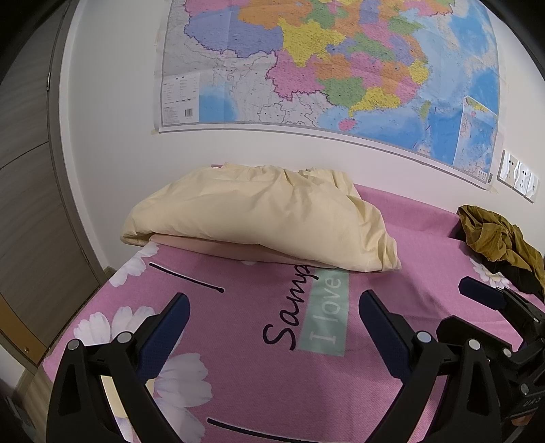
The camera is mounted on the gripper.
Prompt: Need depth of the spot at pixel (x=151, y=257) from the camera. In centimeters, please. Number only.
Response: 26.8

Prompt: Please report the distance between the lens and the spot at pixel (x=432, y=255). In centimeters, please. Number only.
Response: 30.9

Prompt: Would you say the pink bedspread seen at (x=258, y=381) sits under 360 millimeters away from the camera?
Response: Yes.

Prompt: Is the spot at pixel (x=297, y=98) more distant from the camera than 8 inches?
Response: Yes.

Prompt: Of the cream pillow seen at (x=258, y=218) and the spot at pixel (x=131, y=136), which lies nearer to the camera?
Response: cream pillow seen at (x=258, y=218)

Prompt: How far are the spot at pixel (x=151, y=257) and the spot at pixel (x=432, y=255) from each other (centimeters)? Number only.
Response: 47.7

